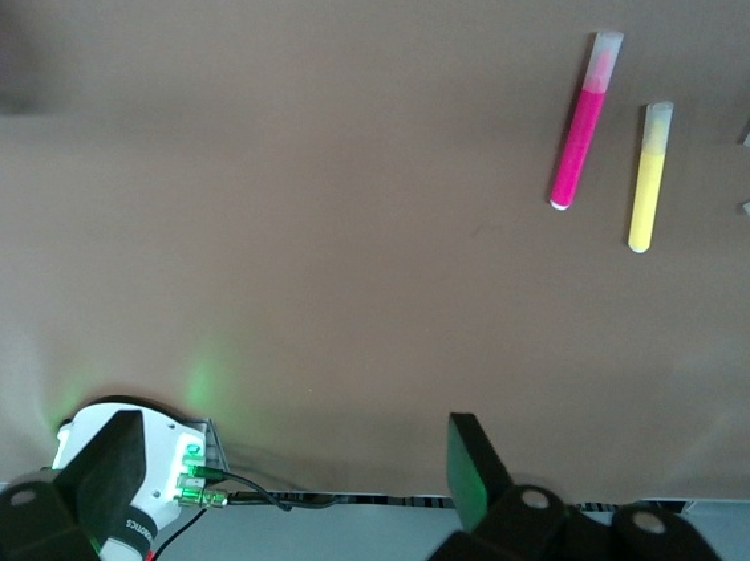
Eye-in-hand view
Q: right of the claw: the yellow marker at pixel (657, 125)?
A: Yes.
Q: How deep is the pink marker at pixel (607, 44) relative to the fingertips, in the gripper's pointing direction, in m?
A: Counting only the direction the gripper points, the pink marker at pixel (607, 44) is ahead of the jaw tips by 0.171 metres.
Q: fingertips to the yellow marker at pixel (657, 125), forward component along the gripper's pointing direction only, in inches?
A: Along where the gripper points, the separation between its tips and the yellow marker at pixel (657, 125) is 7.9 inches.
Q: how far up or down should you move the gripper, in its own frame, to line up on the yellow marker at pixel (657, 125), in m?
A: The up/down move of the end effector in its own frame that lines it up with the yellow marker at pixel (657, 125) is 0.131 metres up.
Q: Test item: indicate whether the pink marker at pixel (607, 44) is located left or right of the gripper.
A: Horizontally, the pink marker at pixel (607, 44) is offset from the gripper to the right.
